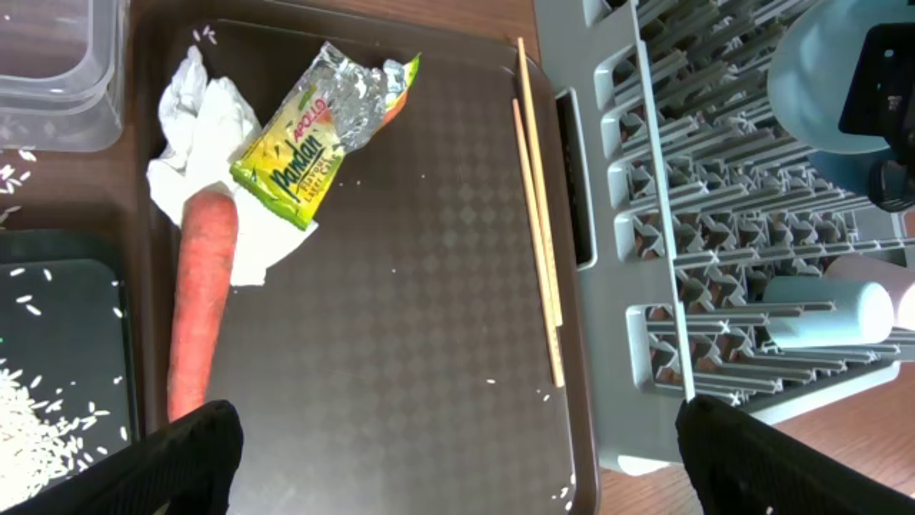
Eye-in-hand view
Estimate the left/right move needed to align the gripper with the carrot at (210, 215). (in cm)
Approximately 14 cm to the left.
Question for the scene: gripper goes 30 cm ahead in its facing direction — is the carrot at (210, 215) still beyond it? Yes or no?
no
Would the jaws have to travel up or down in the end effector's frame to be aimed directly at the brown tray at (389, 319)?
It's down.
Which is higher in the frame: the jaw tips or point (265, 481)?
The jaw tips are higher in the frame.
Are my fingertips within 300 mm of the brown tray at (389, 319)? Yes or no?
yes
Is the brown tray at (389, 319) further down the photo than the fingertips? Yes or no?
No.
